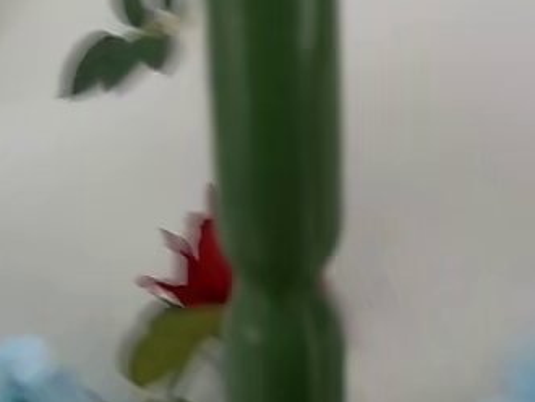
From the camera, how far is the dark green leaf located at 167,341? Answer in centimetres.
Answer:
29.6 centimetres.
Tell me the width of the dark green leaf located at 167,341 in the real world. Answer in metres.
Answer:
0.027 metres.
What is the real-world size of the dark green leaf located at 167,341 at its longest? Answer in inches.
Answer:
2.0 inches.
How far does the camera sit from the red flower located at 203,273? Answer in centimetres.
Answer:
31.0 centimetres.
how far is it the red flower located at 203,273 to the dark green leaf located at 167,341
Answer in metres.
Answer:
0.037 metres.
